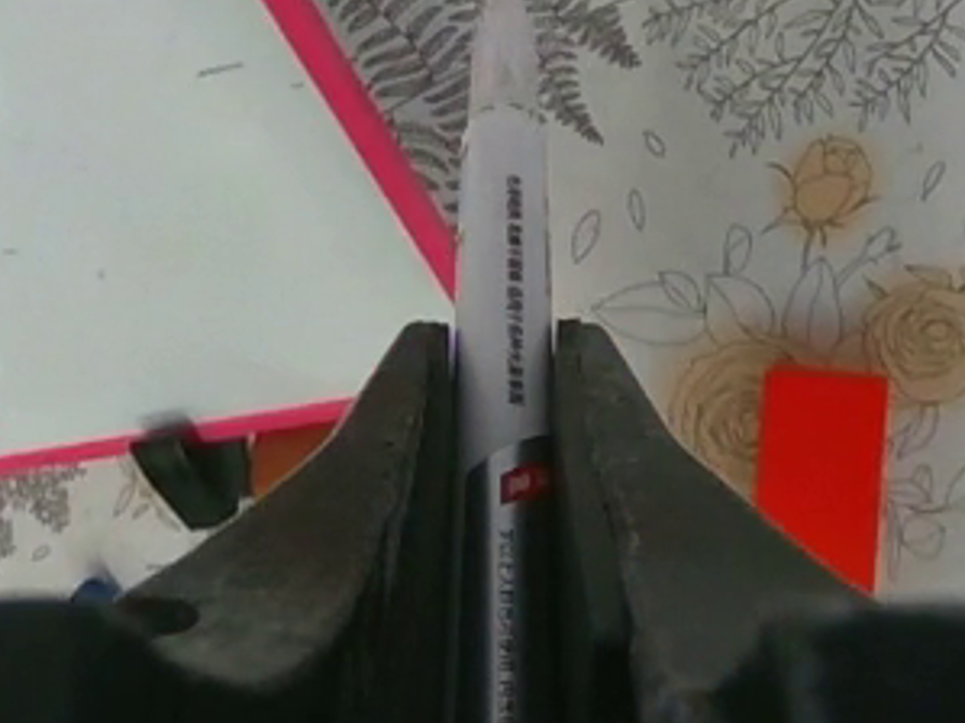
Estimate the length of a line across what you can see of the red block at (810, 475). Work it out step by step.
Physical span ≈ 2.5 cm
Opposite edges: (760, 472), (882, 481)
Apparent span = sqrt((882 - 760)^2 + (481 - 472)^2) = 122 px
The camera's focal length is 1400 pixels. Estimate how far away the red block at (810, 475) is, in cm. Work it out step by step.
Depth = focal length * physical span / apparent span = 1400 * 2.5 / 122 = 28.7 cm
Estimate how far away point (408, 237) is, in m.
0.268
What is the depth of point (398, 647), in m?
0.078
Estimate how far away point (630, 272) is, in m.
0.318
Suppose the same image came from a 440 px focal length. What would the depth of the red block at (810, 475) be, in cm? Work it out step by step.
Depth = focal length * physical span / apparent span = 440 * 2.5 / 122 = 9.0 cm
